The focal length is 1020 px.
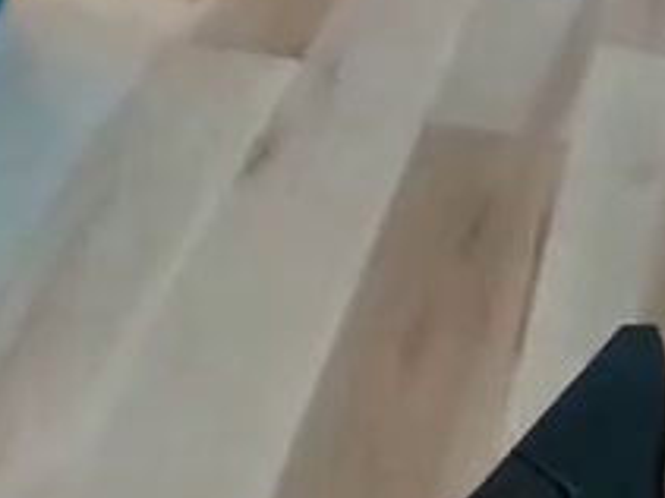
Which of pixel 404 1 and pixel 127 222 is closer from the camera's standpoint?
pixel 127 222

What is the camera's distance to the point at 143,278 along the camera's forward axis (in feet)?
0.885

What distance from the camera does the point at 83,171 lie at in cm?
29.9

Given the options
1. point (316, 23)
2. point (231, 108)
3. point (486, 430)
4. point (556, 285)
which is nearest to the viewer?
point (486, 430)

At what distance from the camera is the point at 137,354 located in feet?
0.835

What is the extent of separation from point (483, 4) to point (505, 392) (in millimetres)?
156

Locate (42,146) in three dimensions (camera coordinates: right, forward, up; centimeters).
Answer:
(-7.7, 30.8, 2.9)

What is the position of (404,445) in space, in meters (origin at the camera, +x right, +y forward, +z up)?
(0.016, 0.229, -0.043)

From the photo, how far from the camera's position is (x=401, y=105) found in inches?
12.12

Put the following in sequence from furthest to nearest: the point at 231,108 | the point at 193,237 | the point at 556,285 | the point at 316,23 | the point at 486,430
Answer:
the point at 316,23
the point at 231,108
the point at 193,237
the point at 556,285
the point at 486,430

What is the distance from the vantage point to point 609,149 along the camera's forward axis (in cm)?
28.7

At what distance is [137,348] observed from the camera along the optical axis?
10.04 inches

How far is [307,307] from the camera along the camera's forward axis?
258mm

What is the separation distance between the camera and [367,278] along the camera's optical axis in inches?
10.32

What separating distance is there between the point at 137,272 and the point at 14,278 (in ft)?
0.093

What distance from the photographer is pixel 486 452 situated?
0.225m

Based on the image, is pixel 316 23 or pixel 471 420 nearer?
pixel 471 420

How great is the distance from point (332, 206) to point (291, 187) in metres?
0.014

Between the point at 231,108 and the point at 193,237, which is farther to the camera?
the point at 231,108

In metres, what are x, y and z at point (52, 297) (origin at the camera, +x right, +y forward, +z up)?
(-0.064, 0.269, -0.011)

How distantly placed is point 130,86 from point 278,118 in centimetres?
4.7

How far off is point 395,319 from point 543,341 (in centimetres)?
3.6

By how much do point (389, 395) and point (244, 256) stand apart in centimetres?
5.7
